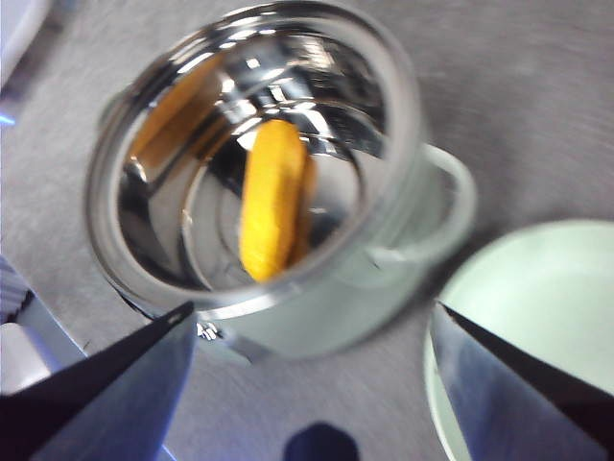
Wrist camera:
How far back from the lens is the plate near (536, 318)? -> 29.7 cm
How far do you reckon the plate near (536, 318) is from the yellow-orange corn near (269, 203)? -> 20.3 cm
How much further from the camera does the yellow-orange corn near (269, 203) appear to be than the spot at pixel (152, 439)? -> 21.9 cm
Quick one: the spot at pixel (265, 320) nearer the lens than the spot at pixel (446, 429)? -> Yes
